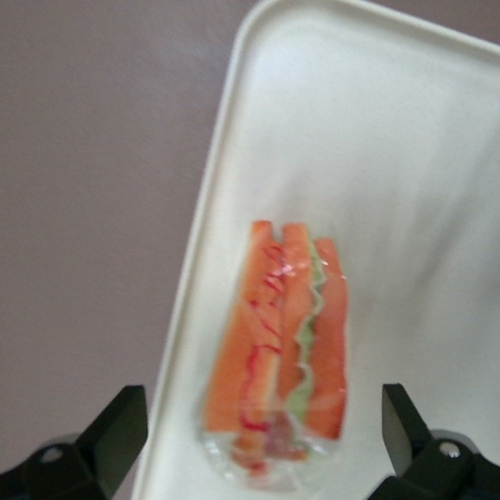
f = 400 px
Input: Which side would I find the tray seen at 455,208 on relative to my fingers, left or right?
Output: Right for the tray seen at 455,208.
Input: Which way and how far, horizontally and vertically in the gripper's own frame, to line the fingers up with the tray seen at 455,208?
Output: It's 9.5 centimetres right and 6.8 centimetres up in the gripper's frame.
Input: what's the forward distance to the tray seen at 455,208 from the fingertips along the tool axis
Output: The tray seen at 455,208: 6.7 centimetres.
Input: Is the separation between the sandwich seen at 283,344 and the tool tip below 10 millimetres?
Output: no
